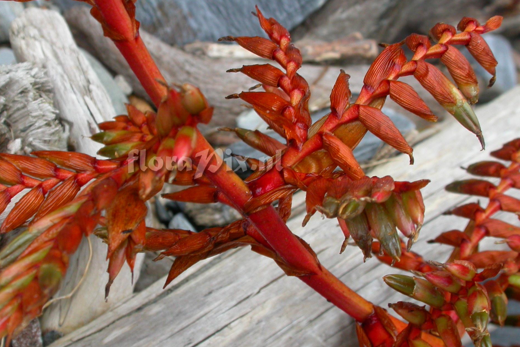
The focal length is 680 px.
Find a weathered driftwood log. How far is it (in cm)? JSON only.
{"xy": [83, 120], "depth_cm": 41.2}
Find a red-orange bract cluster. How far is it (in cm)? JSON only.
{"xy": [70, 205], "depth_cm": 23.4}
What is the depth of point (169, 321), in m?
0.365
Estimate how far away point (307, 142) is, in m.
0.275
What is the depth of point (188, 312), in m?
0.369
